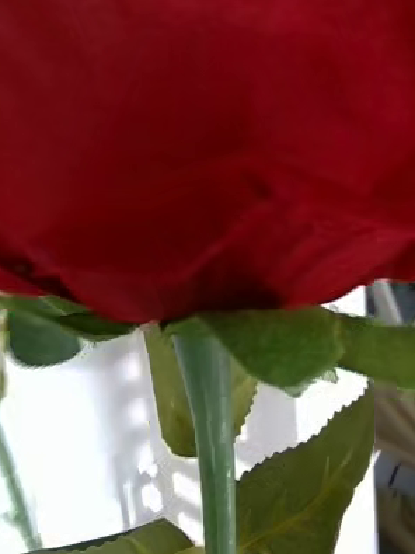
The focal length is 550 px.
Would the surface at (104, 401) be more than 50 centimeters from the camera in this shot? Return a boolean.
false
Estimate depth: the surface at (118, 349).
approximately 28.9 centimeters
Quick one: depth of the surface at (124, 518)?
approximately 29.9 centimeters
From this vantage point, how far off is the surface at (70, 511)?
approximately 28.0 centimeters
